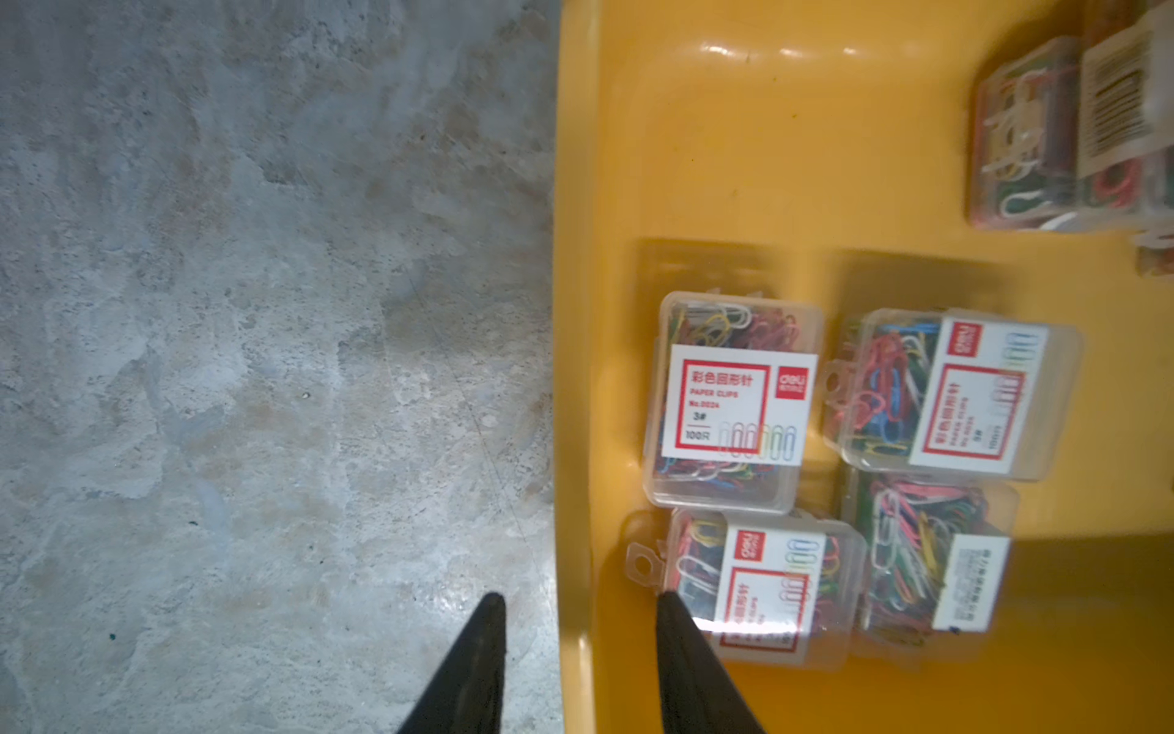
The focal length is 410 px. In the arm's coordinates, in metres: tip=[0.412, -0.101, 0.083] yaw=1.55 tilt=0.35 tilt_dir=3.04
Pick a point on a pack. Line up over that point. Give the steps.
Pack: at (762, 590)
Where the gripper would land: (580, 608)
Offset right in the picture ≈ 0.067 m
Offset up in the picture ≈ -0.027 m (measured parallel to the ground, though from here the point appears above the landing spot)
Picture right, in the arm's axes = (cos(yaw), sin(yaw)) = (cos(1.55), sin(1.55)) = (0.021, 1.000)
Picture up, in the arm's axes = (-sin(yaw), cos(yaw)) = (-1.000, 0.021)
Move = offset right × picture right + offset up × picture up = 0.067 × (0.021, 1.000) + (-0.027) × (-1.000, 0.021) = (0.028, 0.066) m
New position = tip + move = (0.412, -0.101) + (0.028, 0.066) = (0.440, -0.035) m
Length of the move = √(0.028² + 0.066²) = 0.072 m
Lined up already (within 0.02 m)? 0.072 ≥ 0.02, so no
